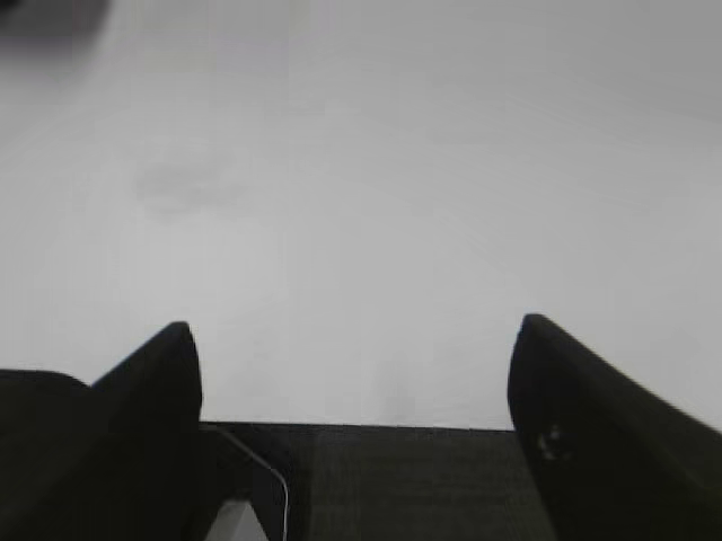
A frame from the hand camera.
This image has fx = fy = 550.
**Calculate the distance from the point at column 203, row 262 to the point at column 60, row 160.
a: 0.017 m
b: 0.055 m
c: 0.030 m
d: 0.100 m**
d

**Can you estimate how far the point at column 635, row 102 is from the point at column 174, row 307?
a: 0.301 m
b: 0.536 m**
a

**how far is it the point at column 220, row 60 to the point at column 637, row 140
a: 0.135 m
b: 0.256 m**
b

**please estimate depth for the point at column 529, row 342
a: 0.187 m
b: 0.557 m
c: 0.323 m
d: 0.108 m**
d

**depth of the point at column 637, row 140
a: 0.340 m
b: 0.178 m**
a

**Looking at this photo, what's the depth of the point at column 635, row 102?
a: 0.343 m
b: 0.744 m
c: 1.615 m**
a

**How far back from the lens is the point at column 203, row 262?
a: 0.314 m
b: 0.597 m**
a

